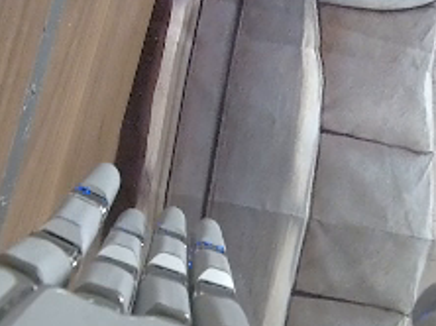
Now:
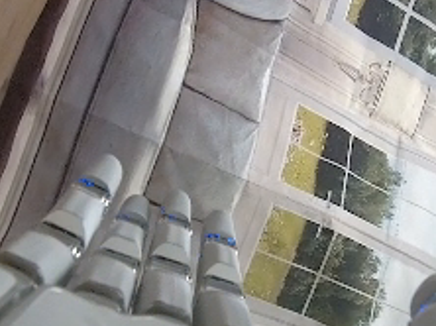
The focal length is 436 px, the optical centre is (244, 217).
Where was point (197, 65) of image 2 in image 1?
[334, 99]
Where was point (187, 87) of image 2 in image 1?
[327, 132]
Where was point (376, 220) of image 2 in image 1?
out of view
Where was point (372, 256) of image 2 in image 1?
out of view
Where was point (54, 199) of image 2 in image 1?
hidden
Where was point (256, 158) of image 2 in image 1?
out of view
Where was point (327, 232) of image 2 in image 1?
out of view
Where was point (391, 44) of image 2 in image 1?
out of view
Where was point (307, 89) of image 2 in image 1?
out of view
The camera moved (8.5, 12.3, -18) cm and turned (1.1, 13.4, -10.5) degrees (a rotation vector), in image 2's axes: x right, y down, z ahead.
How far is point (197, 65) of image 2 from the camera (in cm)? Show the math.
Same point in image 1: (334, 99)
Lens distortion: small, but non-square pixels can throw off triangulation
Depth by eye ≈ 74.3 cm
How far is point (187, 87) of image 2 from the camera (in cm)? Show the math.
Same point in image 1: (327, 132)
Lens distortion: small, but non-square pixels can throw off triangulation
Depth by eye ≈ 72.8 cm
